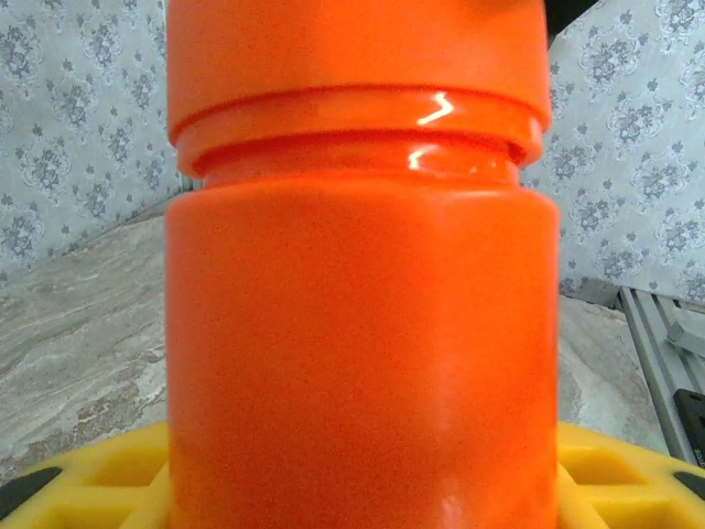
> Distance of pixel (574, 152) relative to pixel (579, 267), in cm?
17.9
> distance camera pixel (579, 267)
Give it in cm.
65.7
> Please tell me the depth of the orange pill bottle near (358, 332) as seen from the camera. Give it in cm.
4.6
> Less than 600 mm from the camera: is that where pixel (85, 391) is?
yes
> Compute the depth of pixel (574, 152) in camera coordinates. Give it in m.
0.582
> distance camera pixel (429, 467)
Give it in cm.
4.7
